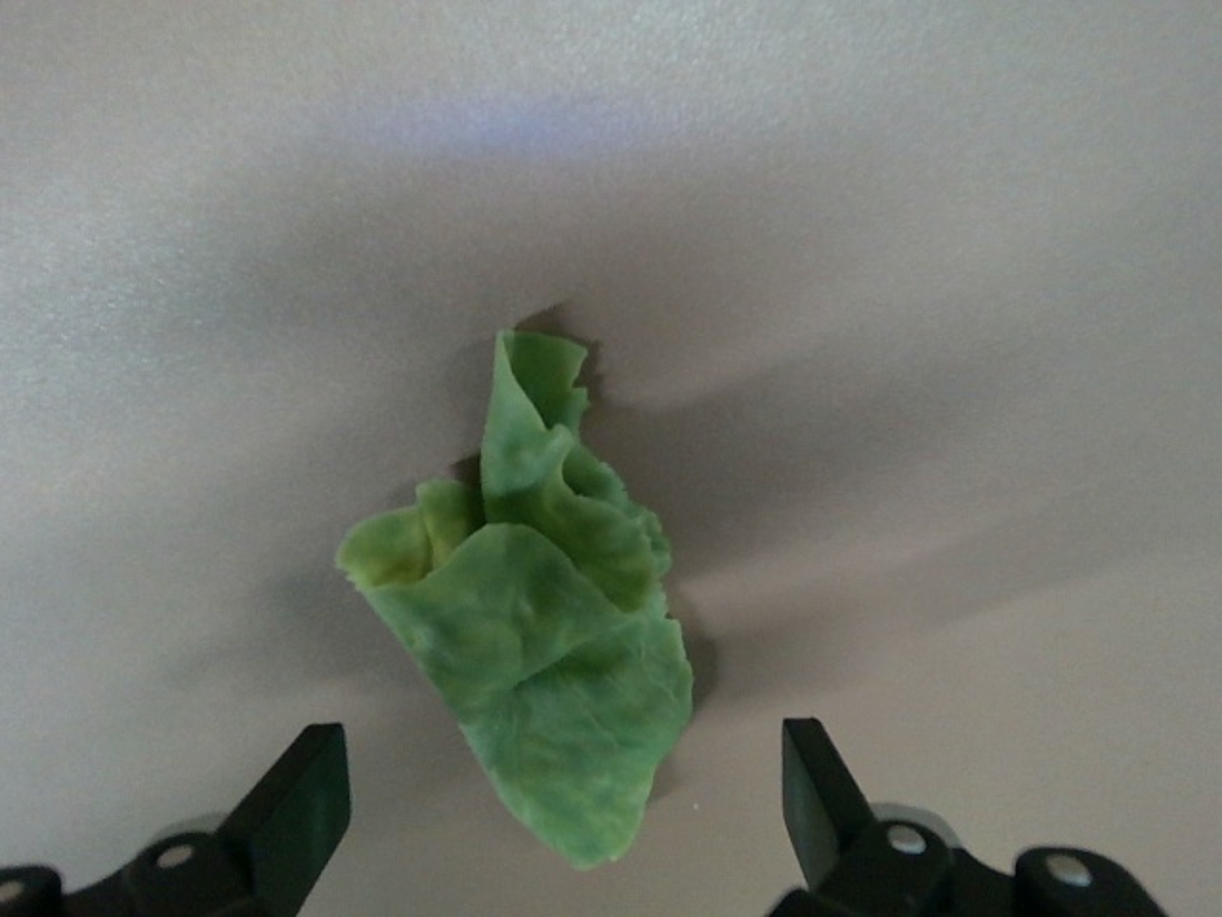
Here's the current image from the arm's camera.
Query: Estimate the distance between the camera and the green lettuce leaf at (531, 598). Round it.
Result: 0.15m
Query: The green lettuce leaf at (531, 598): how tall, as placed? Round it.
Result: 0.03m
